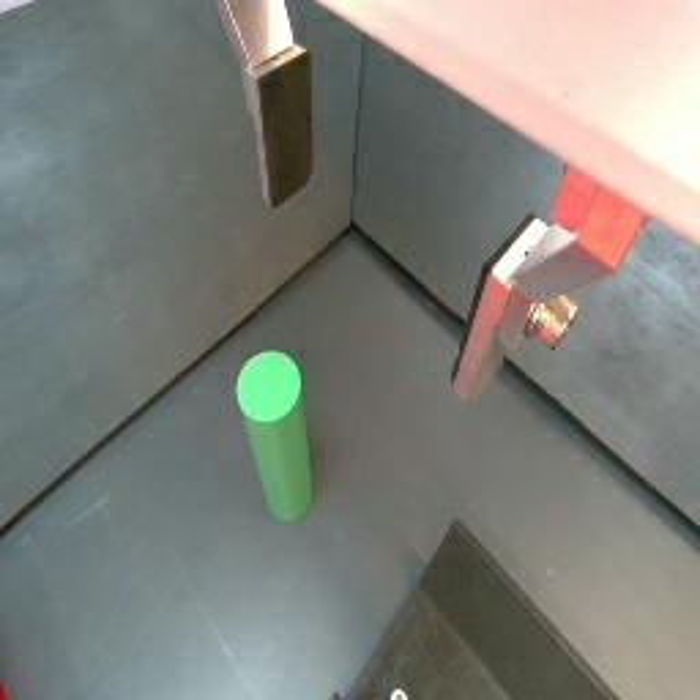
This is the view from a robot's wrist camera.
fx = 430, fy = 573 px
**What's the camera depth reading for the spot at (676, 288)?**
Judging by eye, the spot at (676, 288) is 27.6 cm from the camera.

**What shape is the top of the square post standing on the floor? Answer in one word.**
Round

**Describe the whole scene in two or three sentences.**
A green cylinder stands on a dark grey floor near a corner where two dark grey walls meet. The gripper's two jaws reach in from the top and right, one with red parts and a brass-coloured knob. A dark, angular object with a raised edge sits at the bottom right.

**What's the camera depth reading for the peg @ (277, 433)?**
The camera is separated from the peg @ (277, 433) by 21.6 cm.

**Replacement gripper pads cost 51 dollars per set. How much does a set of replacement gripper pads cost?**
A set of replacement gripper pads costs 51 dollars.

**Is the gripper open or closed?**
Open, with its jaws apart

